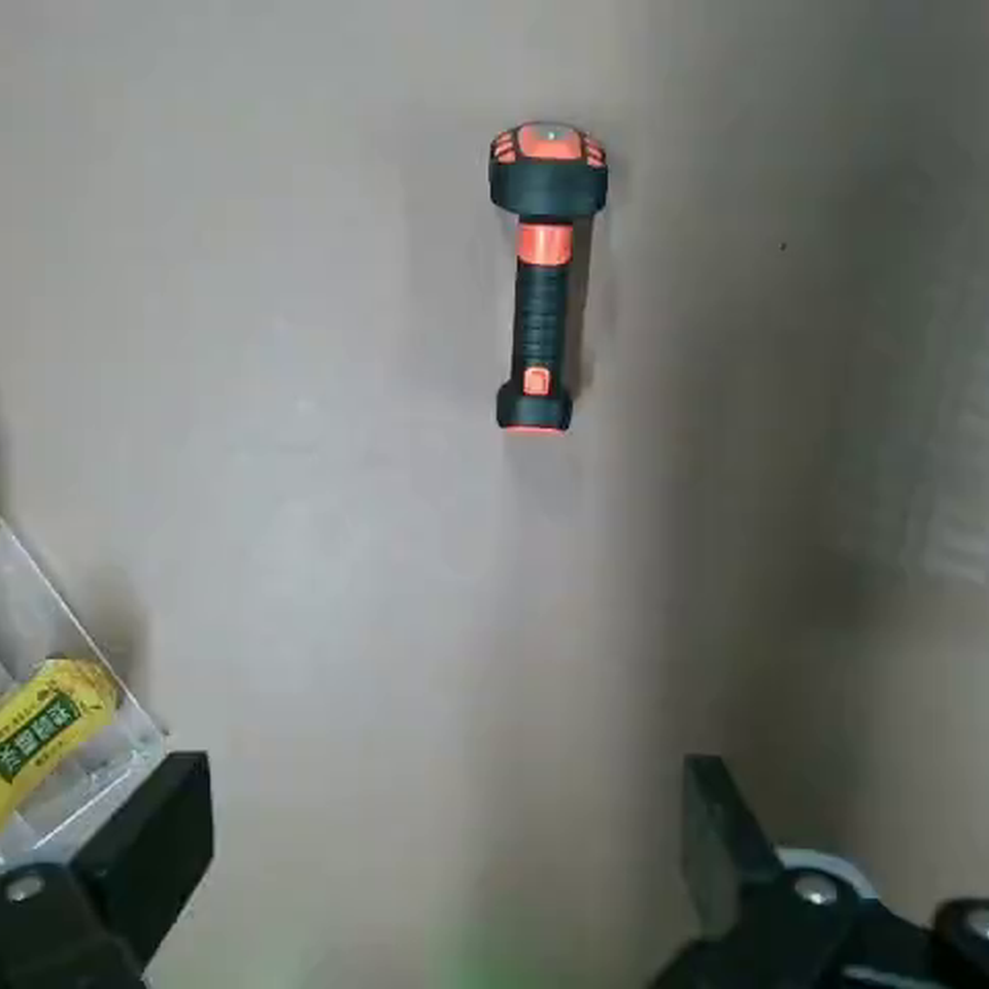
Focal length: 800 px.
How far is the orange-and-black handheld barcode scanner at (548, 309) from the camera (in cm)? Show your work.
Physical span ≈ 18.2 cm
Opposite edges: (548, 124), (548, 431)
Span in pixels = 431 - 124 = 307 px
Depth = focal length · physical span / span in pixels = 800 · 18.2 / 307 = 47.4 cm
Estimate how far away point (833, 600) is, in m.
0.592
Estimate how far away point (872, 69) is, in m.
0.510
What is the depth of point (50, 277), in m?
0.549
